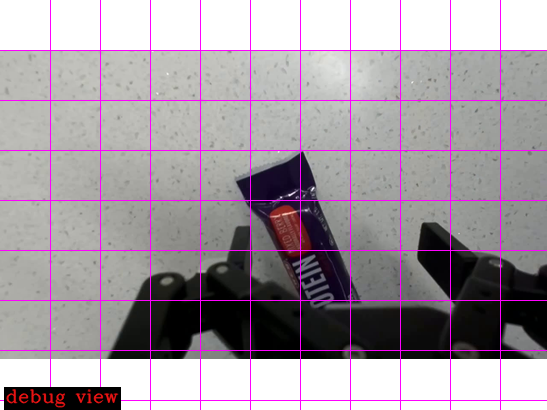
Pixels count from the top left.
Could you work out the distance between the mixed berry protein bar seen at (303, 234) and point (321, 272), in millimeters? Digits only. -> 30
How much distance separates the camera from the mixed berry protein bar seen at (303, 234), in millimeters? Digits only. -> 209
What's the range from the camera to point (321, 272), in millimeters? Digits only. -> 214
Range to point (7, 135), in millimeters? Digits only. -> 217
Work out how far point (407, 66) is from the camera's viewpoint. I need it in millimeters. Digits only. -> 206
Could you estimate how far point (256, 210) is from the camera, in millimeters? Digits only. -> 213
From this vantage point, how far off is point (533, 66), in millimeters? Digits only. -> 205
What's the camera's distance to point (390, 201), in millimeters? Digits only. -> 222
